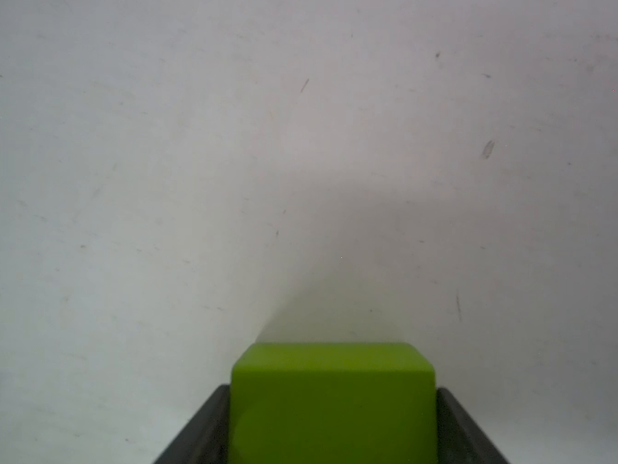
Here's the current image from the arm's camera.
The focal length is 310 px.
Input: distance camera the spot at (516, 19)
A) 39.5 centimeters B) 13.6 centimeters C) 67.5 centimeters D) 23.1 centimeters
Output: B
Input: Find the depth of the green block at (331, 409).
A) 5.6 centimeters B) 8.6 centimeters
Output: B
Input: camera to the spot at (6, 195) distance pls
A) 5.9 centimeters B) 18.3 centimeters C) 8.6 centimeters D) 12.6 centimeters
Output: D
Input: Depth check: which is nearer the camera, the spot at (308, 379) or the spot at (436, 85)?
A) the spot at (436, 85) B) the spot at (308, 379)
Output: B
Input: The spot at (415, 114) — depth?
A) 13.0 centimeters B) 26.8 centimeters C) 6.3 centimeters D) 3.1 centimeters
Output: A
